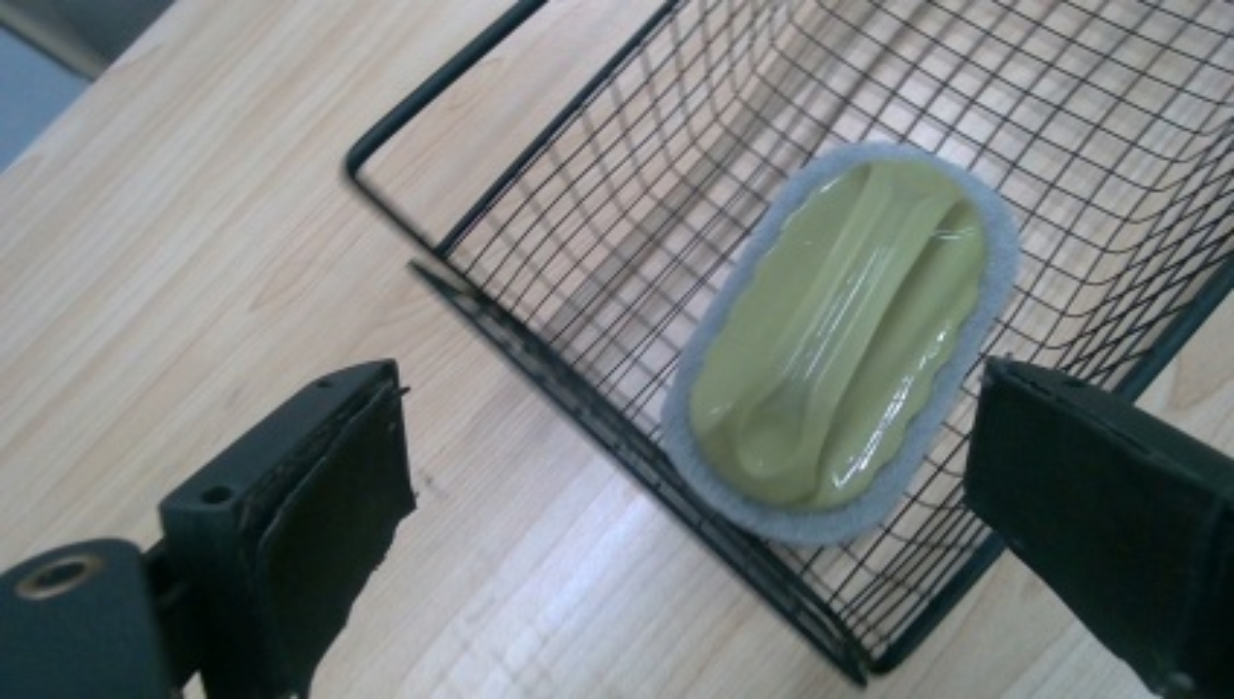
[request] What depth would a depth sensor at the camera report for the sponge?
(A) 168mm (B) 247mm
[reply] A
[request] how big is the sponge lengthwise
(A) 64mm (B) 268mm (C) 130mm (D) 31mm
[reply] C
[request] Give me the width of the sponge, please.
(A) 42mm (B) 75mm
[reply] B
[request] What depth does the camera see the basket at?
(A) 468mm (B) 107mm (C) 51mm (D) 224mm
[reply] D
